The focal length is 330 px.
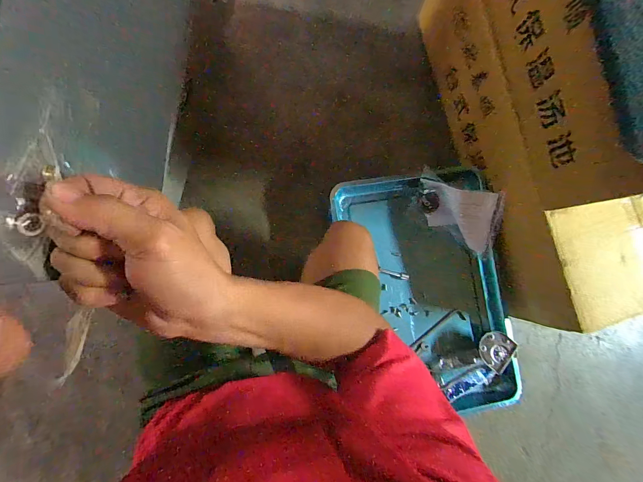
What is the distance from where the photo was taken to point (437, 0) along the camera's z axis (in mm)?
776

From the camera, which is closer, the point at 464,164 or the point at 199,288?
the point at 199,288

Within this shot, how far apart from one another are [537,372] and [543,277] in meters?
0.353

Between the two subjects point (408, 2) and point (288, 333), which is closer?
point (288, 333)

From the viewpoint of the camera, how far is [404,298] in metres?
0.806

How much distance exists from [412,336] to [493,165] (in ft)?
1.458

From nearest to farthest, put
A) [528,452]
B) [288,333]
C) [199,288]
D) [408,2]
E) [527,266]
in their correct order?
[199,288]
[288,333]
[527,266]
[528,452]
[408,2]

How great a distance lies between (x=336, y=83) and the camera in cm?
91.3

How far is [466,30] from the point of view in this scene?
723mm

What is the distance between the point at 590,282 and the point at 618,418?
41.5cm

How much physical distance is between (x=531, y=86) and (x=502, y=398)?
674 millimetres

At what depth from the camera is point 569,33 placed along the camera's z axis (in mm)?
510

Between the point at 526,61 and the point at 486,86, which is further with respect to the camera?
the point at 486,86

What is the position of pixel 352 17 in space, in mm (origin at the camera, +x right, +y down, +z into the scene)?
(91, -674, 983)

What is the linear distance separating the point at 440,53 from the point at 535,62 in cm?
28.4

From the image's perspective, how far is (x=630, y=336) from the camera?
914mm

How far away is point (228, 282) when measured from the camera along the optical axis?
234mm

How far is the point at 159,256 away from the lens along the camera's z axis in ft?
0.612

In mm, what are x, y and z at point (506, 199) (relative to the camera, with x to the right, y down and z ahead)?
(428, -96, 757)

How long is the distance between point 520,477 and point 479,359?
1.285 ft

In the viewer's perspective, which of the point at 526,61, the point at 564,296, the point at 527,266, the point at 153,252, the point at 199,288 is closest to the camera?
the point at 153,252

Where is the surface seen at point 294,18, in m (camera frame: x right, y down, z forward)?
(-0.076, -0.617, 0.903)

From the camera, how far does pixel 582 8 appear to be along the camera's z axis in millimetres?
485
